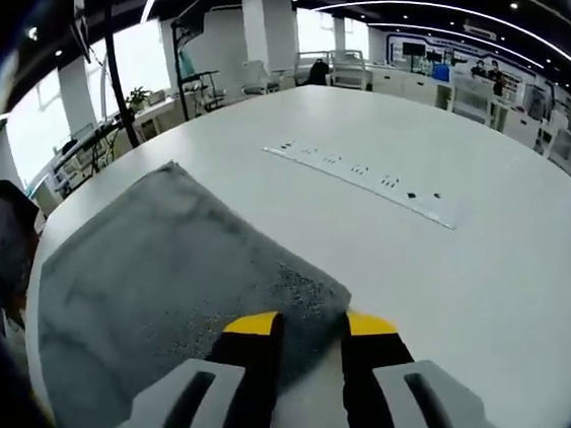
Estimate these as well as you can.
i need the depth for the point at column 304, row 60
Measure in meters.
Roughly 2.35 meters.
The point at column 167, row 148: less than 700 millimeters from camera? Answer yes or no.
yes
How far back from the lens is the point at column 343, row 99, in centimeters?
Approximately 58 centimeters.
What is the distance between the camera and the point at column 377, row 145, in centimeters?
Roughly 30 centimeters from the viewpoint.
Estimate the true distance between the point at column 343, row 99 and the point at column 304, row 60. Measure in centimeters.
Close to 246 centimeters.
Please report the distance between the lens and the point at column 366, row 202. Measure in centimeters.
I'd estimate 20 centimeters.
